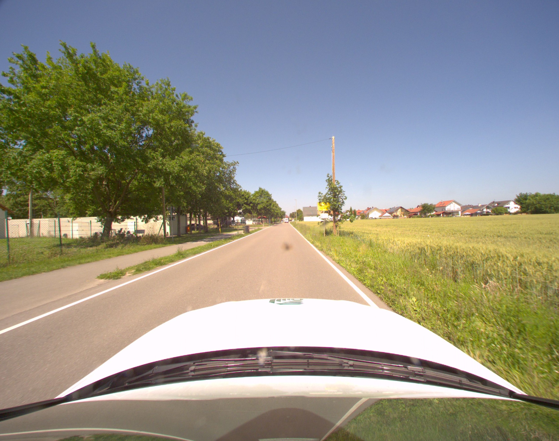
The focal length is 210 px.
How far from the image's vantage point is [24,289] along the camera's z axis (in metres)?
4.90

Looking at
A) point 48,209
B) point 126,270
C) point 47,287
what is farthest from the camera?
point 48,209

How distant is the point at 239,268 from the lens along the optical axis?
6718 mm

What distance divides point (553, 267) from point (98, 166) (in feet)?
57.9

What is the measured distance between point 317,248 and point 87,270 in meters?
9.22

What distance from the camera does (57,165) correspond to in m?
10.5

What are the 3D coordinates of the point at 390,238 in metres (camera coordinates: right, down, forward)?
(4.73, 0.83, 9.21)

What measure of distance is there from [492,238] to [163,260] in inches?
614

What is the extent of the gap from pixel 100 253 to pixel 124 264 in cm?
378

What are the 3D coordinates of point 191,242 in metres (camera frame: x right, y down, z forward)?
(-7.01, 1.74, 15.93)

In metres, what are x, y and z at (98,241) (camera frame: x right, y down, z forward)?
(-13.62, 1.58, 15.37)

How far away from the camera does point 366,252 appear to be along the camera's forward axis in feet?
26.9

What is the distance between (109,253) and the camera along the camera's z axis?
33.7 ft

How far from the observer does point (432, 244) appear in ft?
20.9

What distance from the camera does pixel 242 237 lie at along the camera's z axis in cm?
1957

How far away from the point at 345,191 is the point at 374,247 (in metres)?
6.59

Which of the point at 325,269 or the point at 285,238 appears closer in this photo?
the point at 325,269

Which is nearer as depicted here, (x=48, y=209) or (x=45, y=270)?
(x=45, y=270)

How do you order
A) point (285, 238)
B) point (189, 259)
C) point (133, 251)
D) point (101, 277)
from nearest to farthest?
point (101, 277) < point (189, 259) < point (133, 251) < point (285, 238)

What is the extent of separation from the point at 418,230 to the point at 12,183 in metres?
26.8

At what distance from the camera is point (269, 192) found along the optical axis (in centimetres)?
5943

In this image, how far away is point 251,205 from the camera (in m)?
53.9
